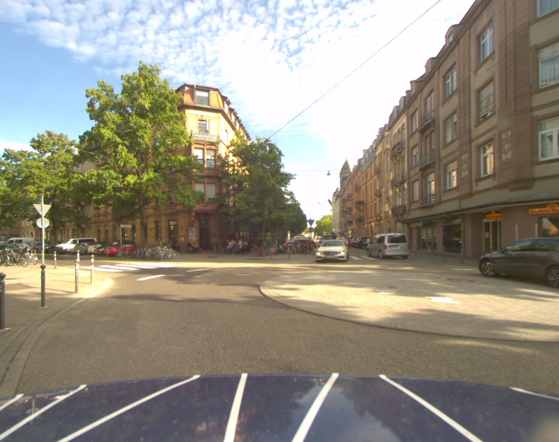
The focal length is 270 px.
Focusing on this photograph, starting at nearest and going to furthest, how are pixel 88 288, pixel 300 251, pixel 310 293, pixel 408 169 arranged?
pixel 310 293 < pixel 88 288 < pixel 300 251 < pixel 408 169

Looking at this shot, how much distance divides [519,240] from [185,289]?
1679 centimetres

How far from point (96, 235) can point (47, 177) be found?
35.3 ft

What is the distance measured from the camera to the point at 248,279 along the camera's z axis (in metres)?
10.3

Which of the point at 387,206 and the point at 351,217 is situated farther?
the point at 351,217

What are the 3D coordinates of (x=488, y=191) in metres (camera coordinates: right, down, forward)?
(12.19, -1.70, 18.02)

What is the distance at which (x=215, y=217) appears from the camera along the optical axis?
2904 cm

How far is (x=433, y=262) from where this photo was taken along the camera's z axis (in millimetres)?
18337

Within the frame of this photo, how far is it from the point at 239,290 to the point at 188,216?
71.2 ft

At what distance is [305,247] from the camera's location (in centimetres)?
2671

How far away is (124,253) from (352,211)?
5804 cm

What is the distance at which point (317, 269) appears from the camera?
47.0 feet

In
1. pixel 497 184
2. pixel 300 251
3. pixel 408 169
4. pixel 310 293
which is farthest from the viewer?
pixel 408 169

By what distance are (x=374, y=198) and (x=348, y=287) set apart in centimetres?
4171

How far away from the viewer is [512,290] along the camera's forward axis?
8546mm

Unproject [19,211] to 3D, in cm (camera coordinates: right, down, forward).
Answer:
(-3452, -132, 3154)

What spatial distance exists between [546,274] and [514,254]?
1422mm

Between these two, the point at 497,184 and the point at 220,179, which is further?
the point at 220,179

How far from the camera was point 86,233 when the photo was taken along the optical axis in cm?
4019

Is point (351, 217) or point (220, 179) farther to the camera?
point (351, 217)

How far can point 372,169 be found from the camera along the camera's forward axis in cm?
5009

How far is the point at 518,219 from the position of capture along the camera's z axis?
15520 mm

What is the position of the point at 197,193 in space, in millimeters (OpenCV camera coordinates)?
(-7443, -2384, 23244)
